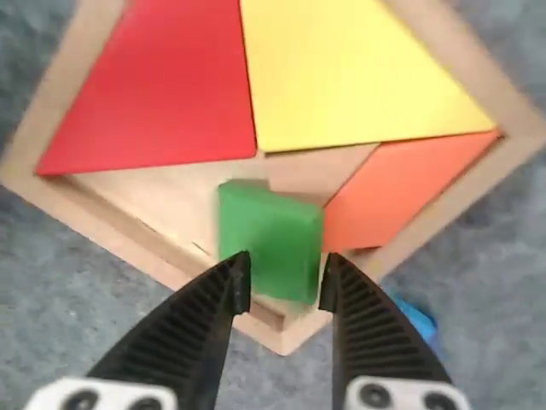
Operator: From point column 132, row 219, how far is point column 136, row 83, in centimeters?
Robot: 4.9
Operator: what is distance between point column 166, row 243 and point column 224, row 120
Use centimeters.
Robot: 5.3
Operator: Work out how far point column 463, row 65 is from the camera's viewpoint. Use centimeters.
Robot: 10.5
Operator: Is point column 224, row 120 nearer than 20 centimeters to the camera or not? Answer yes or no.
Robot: yes
